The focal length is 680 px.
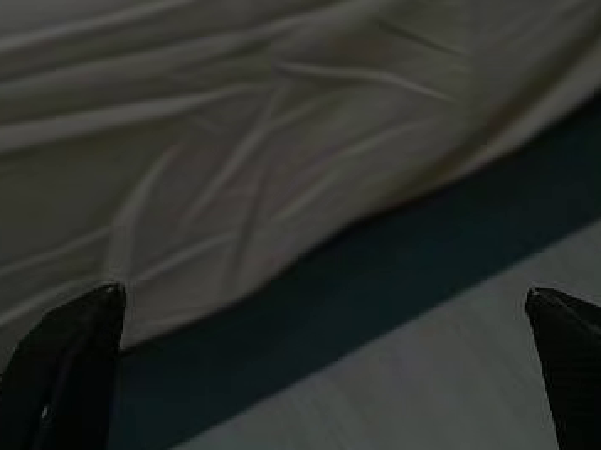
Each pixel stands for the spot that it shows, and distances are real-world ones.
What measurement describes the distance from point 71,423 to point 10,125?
0.593ft

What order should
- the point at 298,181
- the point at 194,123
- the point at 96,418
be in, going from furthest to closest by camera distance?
the point at 298,181 > the point at 194,123 > the point at 96,418

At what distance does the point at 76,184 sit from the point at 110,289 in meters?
0.171

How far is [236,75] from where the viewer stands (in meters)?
0.266

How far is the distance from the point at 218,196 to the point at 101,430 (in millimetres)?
215

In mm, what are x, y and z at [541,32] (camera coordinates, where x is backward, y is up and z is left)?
(-336, 93, -116)

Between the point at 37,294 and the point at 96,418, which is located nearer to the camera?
the point at 96,418

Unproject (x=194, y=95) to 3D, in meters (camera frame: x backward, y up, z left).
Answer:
(-0.263, 0.050, 0.041)

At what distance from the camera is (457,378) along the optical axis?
1.872ft

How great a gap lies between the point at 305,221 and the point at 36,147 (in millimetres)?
141

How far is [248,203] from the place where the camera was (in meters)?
0.315

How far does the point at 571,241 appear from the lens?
62.3 cm

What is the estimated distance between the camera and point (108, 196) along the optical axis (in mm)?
277

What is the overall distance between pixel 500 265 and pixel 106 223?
399 mm

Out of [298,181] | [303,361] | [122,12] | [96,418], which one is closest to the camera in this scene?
[96,418]

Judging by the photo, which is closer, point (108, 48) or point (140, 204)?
point (108, 48)

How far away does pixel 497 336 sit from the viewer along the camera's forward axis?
0.586 metres

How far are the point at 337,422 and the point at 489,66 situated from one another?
330mm

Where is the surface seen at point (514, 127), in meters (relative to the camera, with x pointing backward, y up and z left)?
(-0.375, 0.053, -0.115)

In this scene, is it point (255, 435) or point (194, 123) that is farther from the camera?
point (255, 435)

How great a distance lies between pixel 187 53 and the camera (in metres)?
0.249

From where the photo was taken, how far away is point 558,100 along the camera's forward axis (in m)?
0.379

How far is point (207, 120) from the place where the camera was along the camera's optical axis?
0.274 m
